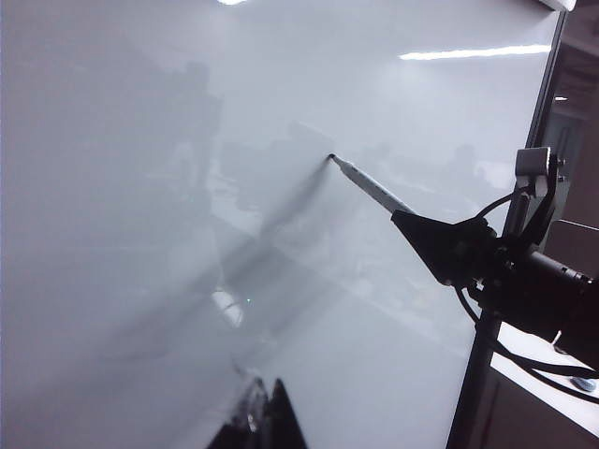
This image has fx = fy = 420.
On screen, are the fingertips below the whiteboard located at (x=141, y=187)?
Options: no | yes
yes
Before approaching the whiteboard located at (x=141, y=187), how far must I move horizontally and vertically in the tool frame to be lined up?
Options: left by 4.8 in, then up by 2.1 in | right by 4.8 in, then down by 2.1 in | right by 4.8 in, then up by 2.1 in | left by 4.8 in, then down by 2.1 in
left by 4.8 in, then down by 2.1 in
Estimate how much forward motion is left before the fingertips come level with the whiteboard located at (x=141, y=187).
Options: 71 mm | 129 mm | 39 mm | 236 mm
236 mm
